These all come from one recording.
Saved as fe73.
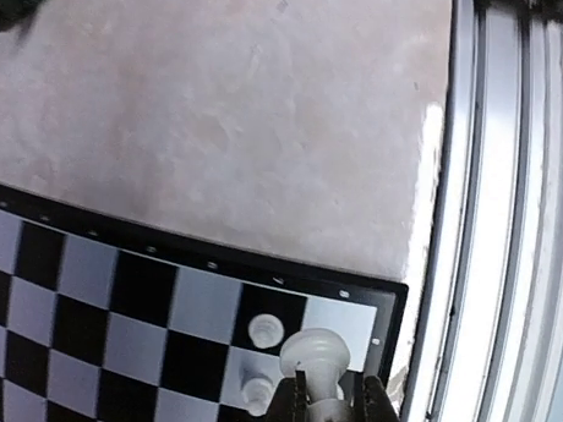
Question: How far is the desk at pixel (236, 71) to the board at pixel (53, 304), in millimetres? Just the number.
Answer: 160

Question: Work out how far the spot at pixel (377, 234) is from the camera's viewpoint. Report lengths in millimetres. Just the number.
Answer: 216

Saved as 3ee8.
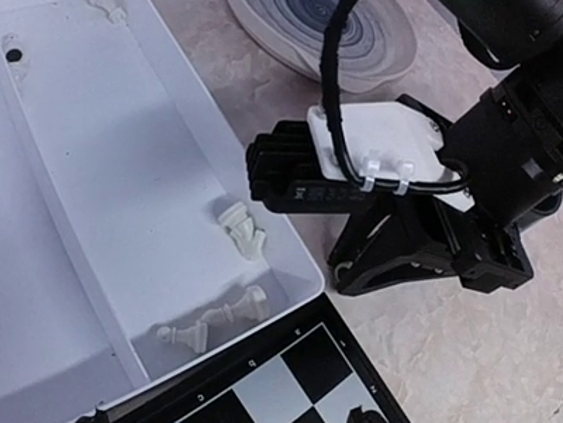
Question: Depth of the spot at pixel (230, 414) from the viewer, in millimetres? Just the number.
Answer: 221

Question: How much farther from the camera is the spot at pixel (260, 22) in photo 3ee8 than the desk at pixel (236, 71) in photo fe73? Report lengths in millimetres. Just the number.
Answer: 122

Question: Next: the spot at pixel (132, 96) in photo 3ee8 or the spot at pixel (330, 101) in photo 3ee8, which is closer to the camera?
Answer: spot at pixel (330, 101) in photo 3ee8

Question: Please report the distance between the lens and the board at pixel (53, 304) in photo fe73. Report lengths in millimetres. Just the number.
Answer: 206

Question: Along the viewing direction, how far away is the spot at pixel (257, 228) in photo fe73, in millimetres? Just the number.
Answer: 220

